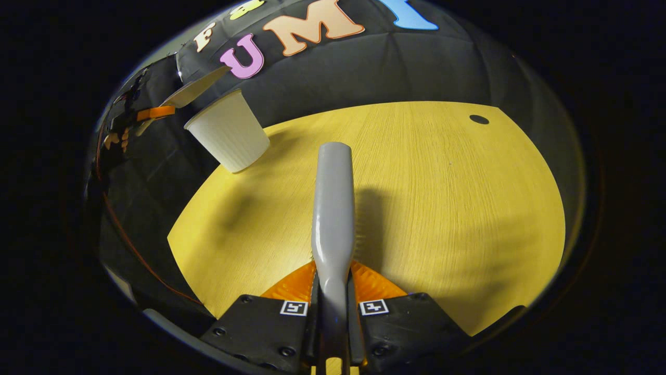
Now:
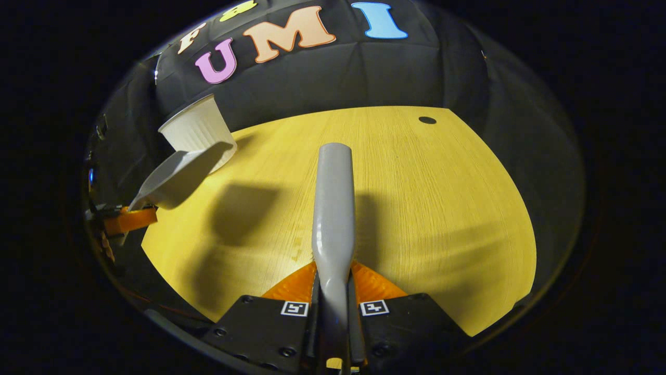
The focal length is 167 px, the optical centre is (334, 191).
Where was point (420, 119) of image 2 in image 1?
[466, 114]
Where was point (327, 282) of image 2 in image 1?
on the gripper
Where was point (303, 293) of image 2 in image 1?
on the gripper
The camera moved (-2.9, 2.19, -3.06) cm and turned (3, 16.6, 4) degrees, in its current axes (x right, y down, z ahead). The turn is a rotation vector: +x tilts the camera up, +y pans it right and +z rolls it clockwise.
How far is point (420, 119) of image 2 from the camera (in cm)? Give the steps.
Match in image 1: (466, 114)
Lens distortion: too large to triangulate
Depth by eye: about 37.1 cm
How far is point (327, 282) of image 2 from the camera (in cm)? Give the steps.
Match in image 1: it moves with the camera, so can't triangulate
Depth by eye: about 9.3 cm
